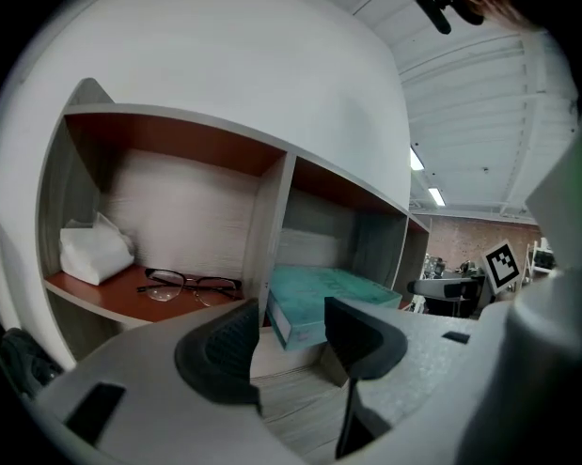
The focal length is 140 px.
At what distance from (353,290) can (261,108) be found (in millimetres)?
388

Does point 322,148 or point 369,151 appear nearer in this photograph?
point 322,148

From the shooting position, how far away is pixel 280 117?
24.3 centimetres

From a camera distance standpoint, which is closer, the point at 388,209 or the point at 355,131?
the point at 388,209

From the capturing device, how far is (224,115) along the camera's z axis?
0.653 feet

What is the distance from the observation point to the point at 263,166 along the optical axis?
194 millimetres

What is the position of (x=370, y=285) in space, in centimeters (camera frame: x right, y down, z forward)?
(16.9, 11.2, 26.8)

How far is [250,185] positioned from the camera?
0.246 m

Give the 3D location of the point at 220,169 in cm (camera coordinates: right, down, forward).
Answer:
(-12.2, -10.9, 21.8)

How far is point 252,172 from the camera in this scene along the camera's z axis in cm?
22.8

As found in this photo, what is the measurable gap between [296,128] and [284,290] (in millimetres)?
312

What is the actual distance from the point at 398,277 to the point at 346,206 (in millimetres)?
385

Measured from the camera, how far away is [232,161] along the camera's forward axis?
0.611ft

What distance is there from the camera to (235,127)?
0.365 ft

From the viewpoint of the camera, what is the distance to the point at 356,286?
249mm

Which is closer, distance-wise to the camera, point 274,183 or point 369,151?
point 274,183

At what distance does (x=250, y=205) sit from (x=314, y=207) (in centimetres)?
14.1

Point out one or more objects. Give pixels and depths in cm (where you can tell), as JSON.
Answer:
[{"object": "white tissue", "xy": [94, 252]}, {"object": "book", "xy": [331, 291], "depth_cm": 21.3}]
